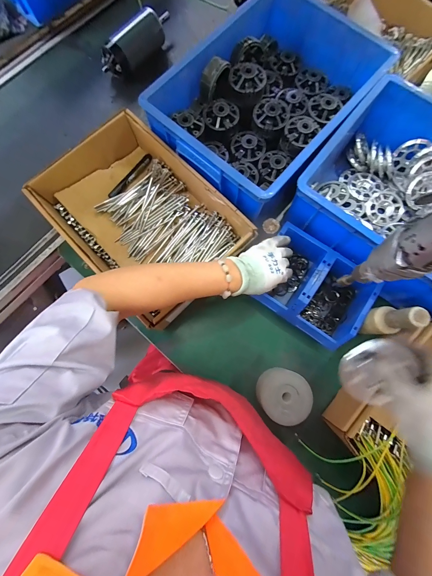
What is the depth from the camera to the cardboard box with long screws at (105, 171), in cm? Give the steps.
Opposite edges: (46, 168), (186, 307)
Physical size across the line of sight ≈ 39.6 cm
Size in pixels = √((186 − 46)² + (307 − 168)²) = 197 px
Focal length ≈ 250 px
Depth = focal length × physical size ÷ size in pixels = 250 × 39.6 ÷ 197 = 50.3 cm
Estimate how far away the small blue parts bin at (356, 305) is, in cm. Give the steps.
Opposite edges: (349, 261), (304, 332)
Physical size across the line of sight ≈ 16.5 cm
Size in pixels = √((349 − 304)² + (332 − 261)²) = 84 px
Depth = focal length × physical size ÷ size in pixels = 250 × 16.5 ÷ 84 = 49.1 cm
